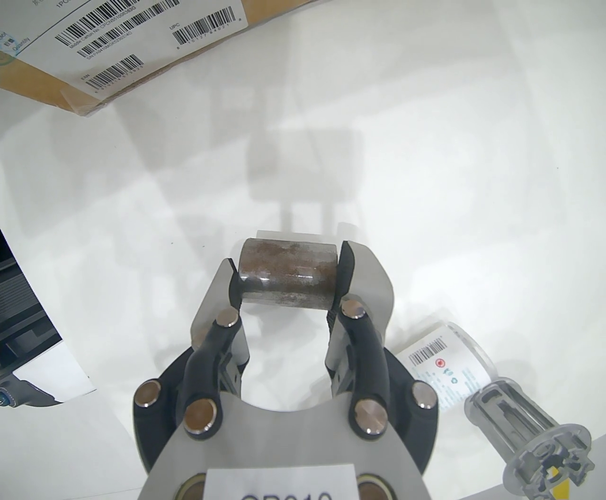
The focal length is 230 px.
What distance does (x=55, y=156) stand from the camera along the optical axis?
0.147 metres

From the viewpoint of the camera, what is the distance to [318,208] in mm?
143

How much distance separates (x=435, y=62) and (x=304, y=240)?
0.428 feet

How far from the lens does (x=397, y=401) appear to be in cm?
6.8

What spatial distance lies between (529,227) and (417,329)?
97 millimetres

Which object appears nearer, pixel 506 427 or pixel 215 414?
pixel 215 414

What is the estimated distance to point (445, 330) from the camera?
0.134 metres

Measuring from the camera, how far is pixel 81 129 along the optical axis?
14.2 centimetres

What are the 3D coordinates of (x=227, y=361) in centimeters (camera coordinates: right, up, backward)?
(-2.3, -3.7, -7.8)

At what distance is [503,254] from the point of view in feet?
0.458

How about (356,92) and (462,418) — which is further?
(462,418)

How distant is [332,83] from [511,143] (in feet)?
0.371

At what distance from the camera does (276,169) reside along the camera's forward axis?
140mm

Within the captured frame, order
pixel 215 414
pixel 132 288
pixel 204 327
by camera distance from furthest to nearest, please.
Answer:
pixel 132 288 → pixel 204 327 → pixel 215 414

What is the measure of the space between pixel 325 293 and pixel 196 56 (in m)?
0.158

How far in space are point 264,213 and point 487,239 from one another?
143 millimetres

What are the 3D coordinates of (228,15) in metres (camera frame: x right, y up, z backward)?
(-0.033, 0.120, -0.105)

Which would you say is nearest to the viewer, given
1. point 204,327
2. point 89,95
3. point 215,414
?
point 215,414

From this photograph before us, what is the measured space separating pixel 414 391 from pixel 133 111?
0.202m

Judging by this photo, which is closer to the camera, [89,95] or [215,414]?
[215,414]

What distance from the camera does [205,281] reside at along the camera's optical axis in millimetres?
158

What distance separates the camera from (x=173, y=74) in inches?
5.18

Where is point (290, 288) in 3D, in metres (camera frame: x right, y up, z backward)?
(-0.002, -0.018, -0.112)
